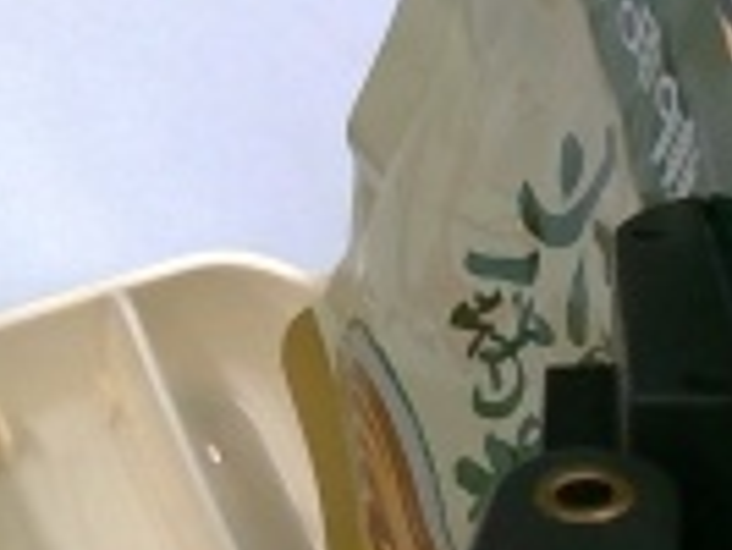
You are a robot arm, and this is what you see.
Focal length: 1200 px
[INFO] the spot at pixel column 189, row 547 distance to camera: 27.0 cm
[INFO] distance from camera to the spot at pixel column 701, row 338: 8.1 cm
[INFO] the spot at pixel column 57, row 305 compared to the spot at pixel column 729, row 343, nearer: the spot at pixel column 729, row 343
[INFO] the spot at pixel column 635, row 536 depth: 6.6 cm
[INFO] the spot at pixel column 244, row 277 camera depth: 24.9 cm
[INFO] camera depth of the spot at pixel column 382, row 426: 19.8 cm
